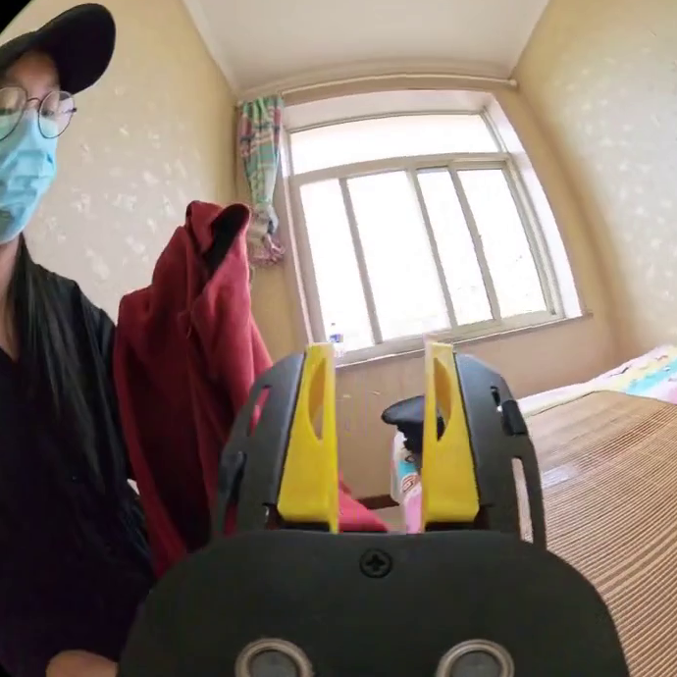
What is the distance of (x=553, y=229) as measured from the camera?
153.1cm

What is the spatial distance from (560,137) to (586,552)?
2642mm

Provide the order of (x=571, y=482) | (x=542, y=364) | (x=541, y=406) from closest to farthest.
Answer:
1. (x=571, y=482)
2. (x=541, y=406)
3. (x=542, y=364)

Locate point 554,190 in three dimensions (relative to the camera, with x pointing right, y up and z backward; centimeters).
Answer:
(160.1, 116.8, -152.4)

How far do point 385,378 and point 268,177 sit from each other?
1512 mm

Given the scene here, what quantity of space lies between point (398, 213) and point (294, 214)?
0.762m

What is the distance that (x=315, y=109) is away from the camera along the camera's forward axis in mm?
2022

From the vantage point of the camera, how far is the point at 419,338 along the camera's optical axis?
5.574 feet

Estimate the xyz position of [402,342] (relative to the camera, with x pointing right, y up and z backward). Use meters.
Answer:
(0.403, -0.026, -1.705)

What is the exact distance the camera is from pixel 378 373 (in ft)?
5.398

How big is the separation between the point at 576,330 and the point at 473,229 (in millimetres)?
1033

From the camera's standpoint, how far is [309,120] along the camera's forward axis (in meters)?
2.111

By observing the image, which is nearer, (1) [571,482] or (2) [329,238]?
(1) [571,482]

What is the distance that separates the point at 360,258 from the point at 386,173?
0.794 metres

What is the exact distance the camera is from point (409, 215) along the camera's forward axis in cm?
187.2

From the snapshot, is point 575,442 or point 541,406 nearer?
point 575,442

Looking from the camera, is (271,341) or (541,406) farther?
(271,341)

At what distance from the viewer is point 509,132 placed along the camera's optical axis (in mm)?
1696

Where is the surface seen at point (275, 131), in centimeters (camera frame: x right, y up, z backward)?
(-49.5, 148.0, -167.5)

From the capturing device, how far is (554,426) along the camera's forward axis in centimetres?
67.3

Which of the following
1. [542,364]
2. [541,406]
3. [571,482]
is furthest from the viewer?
[542,364]

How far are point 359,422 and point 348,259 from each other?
1.080 m

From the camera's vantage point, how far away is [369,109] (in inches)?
82.14
